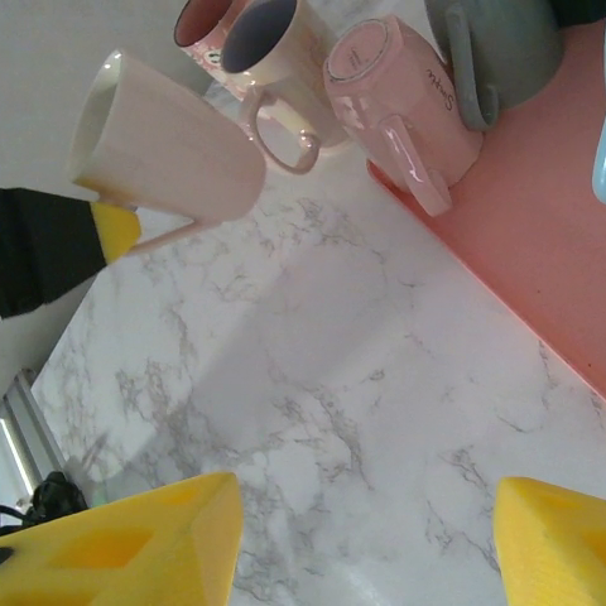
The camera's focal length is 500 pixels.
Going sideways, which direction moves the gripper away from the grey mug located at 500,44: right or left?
Left
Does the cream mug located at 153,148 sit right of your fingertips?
No
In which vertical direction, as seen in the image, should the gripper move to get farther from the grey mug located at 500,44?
Down
